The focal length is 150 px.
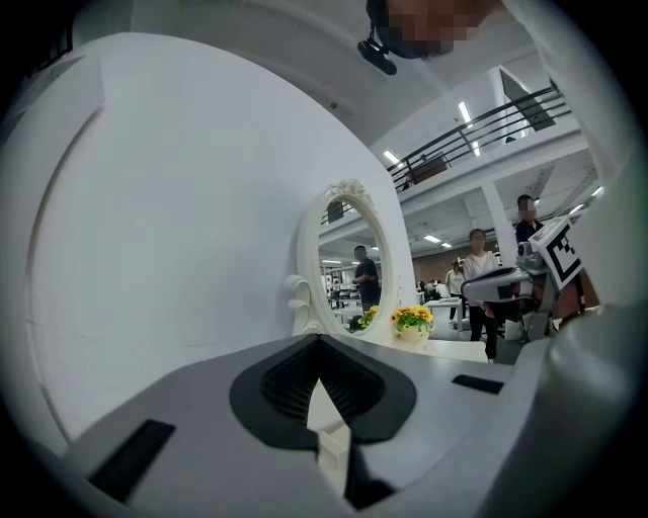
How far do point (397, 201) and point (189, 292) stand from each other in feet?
4.475

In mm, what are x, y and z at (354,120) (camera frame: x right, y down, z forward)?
(893, -3809, 3290)

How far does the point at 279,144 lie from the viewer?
0.542 meters

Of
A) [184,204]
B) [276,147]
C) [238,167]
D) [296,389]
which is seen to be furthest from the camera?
[276,147]

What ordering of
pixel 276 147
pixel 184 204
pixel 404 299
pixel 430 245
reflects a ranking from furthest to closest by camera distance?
pixel 430 245
pixel 404 299
pixel 276 147
pixel 184 204

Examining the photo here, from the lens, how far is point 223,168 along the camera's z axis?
0.399 m

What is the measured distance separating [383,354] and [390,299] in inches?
27.14

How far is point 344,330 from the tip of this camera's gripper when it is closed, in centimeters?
39.3

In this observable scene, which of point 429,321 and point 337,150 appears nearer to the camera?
point 429,321

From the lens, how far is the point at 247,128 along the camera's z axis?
464 mm

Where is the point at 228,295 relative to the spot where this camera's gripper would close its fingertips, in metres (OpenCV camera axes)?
(-0.262, 0.047, 0.258)

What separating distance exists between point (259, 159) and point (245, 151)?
0.199 ft

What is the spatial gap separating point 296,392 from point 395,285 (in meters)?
0.759

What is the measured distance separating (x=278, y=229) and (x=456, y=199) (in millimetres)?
3659

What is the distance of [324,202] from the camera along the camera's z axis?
1.680 feet

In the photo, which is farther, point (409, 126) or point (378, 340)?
point (409, 126)

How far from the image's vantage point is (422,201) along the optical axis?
2754mm

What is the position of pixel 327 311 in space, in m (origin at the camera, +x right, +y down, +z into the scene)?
(0.015, 0.152, 0.429)

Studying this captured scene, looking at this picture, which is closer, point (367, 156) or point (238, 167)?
point (238, 167)

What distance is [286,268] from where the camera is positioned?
1.566 feet

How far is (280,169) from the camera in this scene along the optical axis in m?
0.524

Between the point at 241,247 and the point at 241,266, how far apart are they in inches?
2.20

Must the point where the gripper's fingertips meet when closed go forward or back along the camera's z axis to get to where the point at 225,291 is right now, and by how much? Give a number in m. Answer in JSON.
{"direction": "forward", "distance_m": 0.256}

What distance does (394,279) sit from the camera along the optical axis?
72.5 cm

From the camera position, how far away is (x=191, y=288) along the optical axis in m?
0.317

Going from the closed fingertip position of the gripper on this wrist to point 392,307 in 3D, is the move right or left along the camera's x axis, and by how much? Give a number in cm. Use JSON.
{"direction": "right", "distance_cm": 32.6}

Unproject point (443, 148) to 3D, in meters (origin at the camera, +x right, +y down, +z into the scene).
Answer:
(2.799, -2.561, 2.481)
